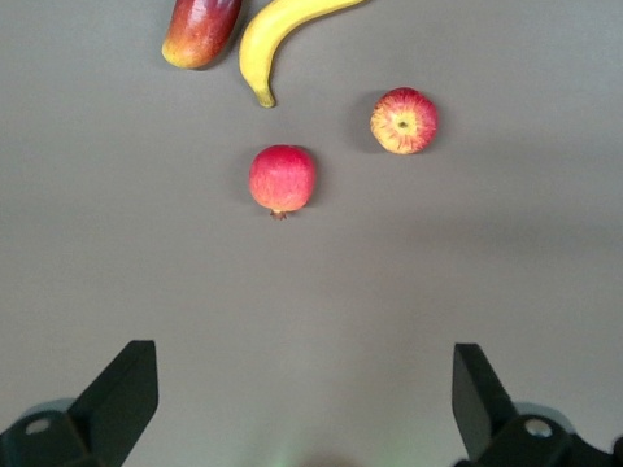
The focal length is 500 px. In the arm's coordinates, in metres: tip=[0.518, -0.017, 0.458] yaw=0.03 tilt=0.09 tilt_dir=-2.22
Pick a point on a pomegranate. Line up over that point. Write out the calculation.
Pomegranate: at (282, 173)
Where the gripper would land: (350, 169)
Offset right in the picture ≈ -0.074 m
Offset up in the picture ≈ 0.006 m
Picture right, in the arm's axes = (cos(yaw), sin(yaw)) = (cos(0.03), sin(0.03)) = (1.000, 0.030)
Picture up, in the arm's axes = (-sin(yaw), cos(yaw)) = (-0.030, 1.000)
Move = offset right × picture right + offset up × picture up = -0.074 × (1.000, 0.030) + 0.006 × (-0.030, 1.000) = (-0.074, 0.004) m
New position = tip + move = (0.518, -0.017) + (-0.074, 0.004) = (0.444, -0.013) m
Distance to move = √((-0.074)² + 0.004²) = 0.074 m
Lined up before the move (within 0.02 m)? 0.074 ≥ 0.02, so no
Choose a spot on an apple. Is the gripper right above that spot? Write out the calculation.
Apple: at (405, 116)
Where the gripper would land: (350, 169)
Offset right in the picture ≈ 0.063 m
Offset up in the picture ≈ 0.067 m
Picture right, in the arm's axes = (cos(yaw), sin(yaw)) = (cos(0.03), sin(0.03)) = (1.000, 0.030)
Picture up, in the arm's axes = (-sin(yaw), cos(yaw)) = (-0.030, 1.000)
Move = offset right × picture right + offset up × picture up = 0.063 × (1.000, 0.030) + 0.067 × (-0.030, 1.000) = (0.061, 0.069) m
New position = tip + move = (0.518, -0.017) + (0.061, 0.069) = (0.579, 0.052) m
Distance to move = √(0.061² + 0.069²) = 0.092 m
Lined up (within 0.02 m)? 0.092 ≥ 0.02, so no
